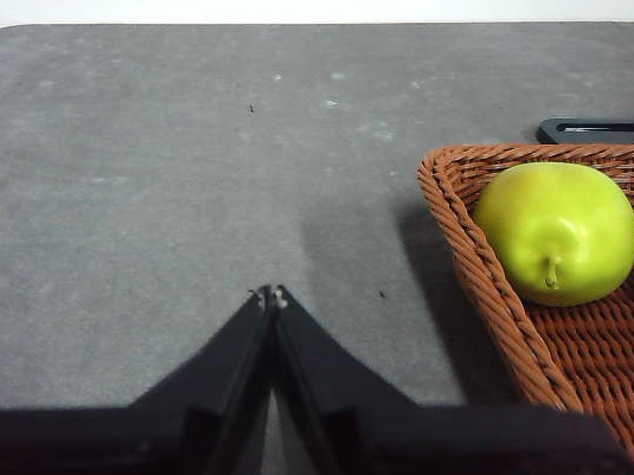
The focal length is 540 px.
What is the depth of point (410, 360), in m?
0.265
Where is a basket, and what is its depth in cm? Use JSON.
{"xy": [475, 267], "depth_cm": 22.7}
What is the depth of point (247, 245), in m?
0.338
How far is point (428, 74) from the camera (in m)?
0.586
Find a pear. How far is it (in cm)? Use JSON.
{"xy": [556, 229], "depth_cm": 23.6}
